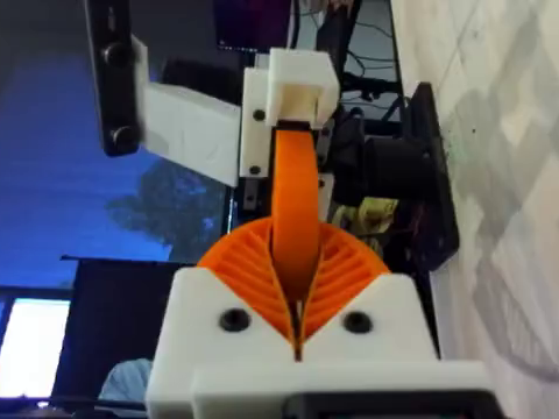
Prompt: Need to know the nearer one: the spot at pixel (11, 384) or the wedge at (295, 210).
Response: In this photo, of the spot at pixel (11, 384) and the wedge at (295, 210), the one closer to the camera is the wedge at (295, 210).

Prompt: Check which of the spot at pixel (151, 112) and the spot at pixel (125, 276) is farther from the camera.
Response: Given the spot at pixel (151, 112) and the spot at pixel (125, 276), the farther one from the lens is the spot at pixel (125, 276).

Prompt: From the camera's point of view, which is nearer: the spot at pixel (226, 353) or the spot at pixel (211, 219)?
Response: Measured from the camera, the closer of the spot at pixel (226, 353) and the spot at pixel (211, 219) is the spot at pixel (226, 353).

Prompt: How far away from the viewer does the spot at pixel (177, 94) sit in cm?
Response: The depth at the spot at pixel (177, 94) is 31.1 cm.

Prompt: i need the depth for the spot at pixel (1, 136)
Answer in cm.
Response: The spot at pixel (1, 136) sits 234.9 cm from the camera.

